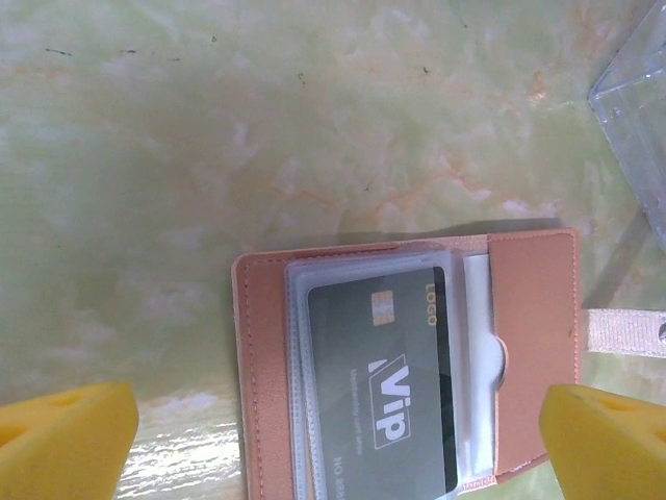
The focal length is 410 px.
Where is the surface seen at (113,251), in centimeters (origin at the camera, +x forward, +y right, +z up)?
(11.0, -6.0, -0.1)

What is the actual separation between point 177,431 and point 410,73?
0.477 ft

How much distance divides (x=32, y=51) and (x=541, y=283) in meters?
0.199

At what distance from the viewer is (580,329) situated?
7.91 inches

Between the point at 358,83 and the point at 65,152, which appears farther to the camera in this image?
the point at 358,83

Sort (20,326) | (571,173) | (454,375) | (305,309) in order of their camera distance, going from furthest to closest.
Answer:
(571,173) → (454,375) → (305,309) → (20,326)

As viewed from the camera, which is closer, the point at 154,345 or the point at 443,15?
the point at 154,345

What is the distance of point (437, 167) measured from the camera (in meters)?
0.161

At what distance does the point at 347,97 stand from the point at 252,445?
0.392 feet

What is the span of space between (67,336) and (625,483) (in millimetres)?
125

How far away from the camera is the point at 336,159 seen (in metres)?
0.140

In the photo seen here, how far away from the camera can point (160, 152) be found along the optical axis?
115 millimetres

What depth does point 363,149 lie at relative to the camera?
0.477ft

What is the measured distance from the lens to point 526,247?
17.7cm

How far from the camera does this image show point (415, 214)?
156mm

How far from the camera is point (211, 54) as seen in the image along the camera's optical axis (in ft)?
0.397

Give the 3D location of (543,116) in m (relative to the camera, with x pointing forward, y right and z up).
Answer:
(0.188, 0.098, 0.062)

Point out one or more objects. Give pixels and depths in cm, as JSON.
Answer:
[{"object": "card holder", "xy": [520, 344], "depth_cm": 17.7}, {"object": "green marbled table", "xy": [260, 135], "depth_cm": 12.8}, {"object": "dark grey credit card", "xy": [380, 402], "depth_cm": 14.2}]
